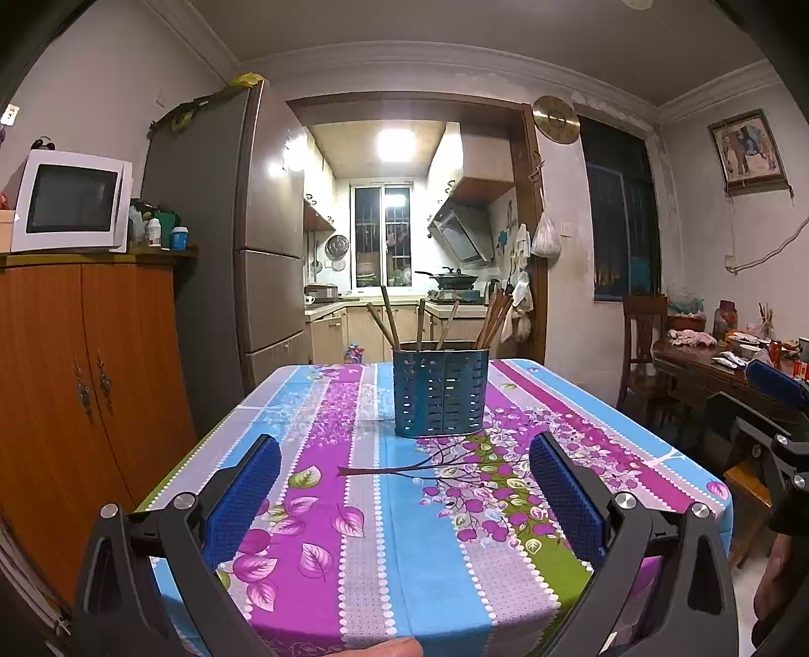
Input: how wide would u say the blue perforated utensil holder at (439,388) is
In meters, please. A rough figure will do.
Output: The width across the blue perforated utensil holder at (439,388) works out to 0.14 meters.
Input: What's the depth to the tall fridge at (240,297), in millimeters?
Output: The tall fridge at (240,297) appears at a camera distance of 924 millimeters.
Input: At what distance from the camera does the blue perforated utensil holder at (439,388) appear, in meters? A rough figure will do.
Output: The blue perforated utensil holder at (439,388) is at a depth of 0.46 meters.
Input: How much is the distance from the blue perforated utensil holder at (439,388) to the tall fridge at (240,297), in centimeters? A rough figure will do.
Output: The distance of the blue perforated utensil holder at (439,388) from the tall fridge at (240,297) is about 78 centimeters.
